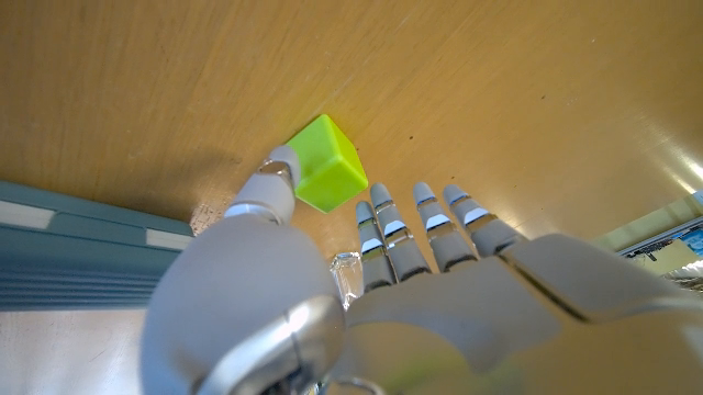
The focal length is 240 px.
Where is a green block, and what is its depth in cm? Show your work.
Pixel: (333, 177)
Opposite edges: (297, 134), (346, 199)
Apparent span = √((346 − 297)² + (199 − 134)²) = 81 px
True span ≈ 5.4 cm
Depth = focal length × true span ÷ apparent span = 240 × 5.4 ÷ 81 = 16.0 cm
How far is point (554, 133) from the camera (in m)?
0.274
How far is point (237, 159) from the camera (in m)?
0.176
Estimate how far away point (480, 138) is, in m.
0.241
